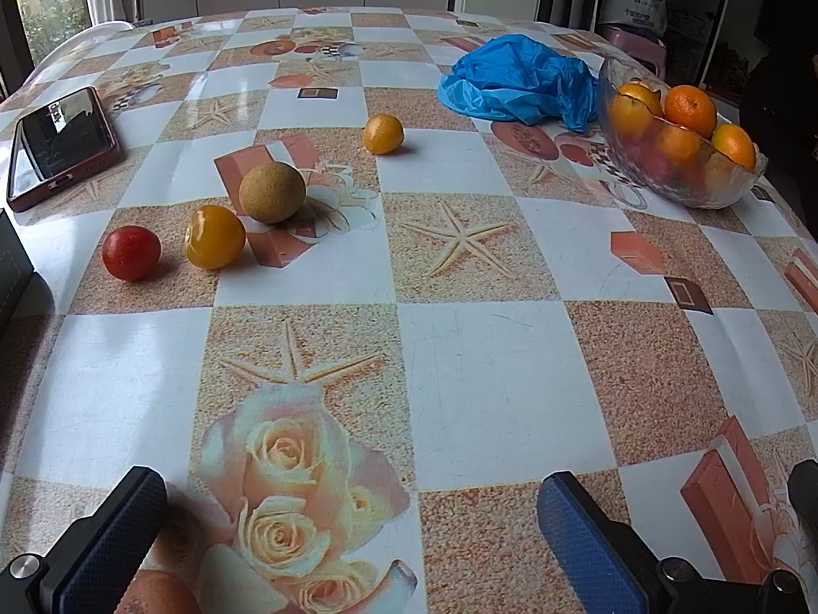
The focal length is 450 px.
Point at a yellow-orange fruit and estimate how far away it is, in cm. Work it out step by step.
Pixel: (214, 237)
Endpoints: (210, 271), (222, 206)
Size in the image = √((222 - 210)² + (271 - 206)²) = 66 px
True size ≈ 2.3 cm
Depth = focal length · true size / size in the image = 450 · 2.3 / 66 = 15.7 cm
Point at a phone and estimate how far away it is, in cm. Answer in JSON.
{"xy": [62, 145], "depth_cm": 21.5}
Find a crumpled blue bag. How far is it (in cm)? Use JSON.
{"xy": [519, 81], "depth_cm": 22.7}
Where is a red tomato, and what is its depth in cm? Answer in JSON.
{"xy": [132, 251], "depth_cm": 14.5}
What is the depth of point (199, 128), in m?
0.231
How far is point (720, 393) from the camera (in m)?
0.128
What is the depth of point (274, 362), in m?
0.135
